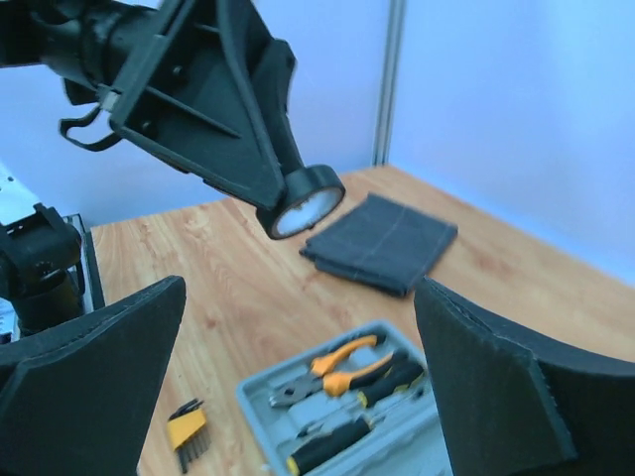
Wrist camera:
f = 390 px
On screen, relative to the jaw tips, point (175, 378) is lower.
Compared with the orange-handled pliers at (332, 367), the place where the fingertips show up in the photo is higher.
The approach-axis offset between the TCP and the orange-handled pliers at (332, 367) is 0.080 m.
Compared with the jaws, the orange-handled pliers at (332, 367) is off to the right.
